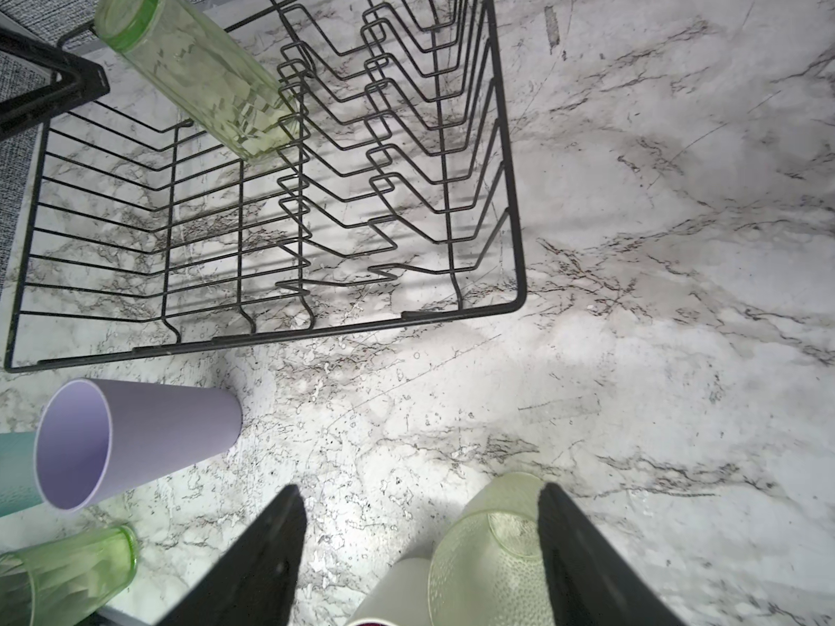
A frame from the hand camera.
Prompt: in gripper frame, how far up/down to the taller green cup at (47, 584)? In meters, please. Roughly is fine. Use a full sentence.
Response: For the arm to point straight at the taller green cup at (47, 584), its up/down shift in the gripper's own frame is 0.26 m down.

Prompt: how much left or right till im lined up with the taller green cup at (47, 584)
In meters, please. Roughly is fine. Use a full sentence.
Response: The left-right offset of the taller green cup at (47, 584) with respect to the end effector is 0.32 m to the left.

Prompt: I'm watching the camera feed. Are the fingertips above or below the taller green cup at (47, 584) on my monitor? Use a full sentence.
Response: In the image, the fingertips are above the taller green cup at (47, 584).

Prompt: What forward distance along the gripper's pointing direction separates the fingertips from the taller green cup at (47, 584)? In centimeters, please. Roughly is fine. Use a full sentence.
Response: Along the tool axis, the taller green cup at (47, 584) sits beyond the tool tip by 12 cm.

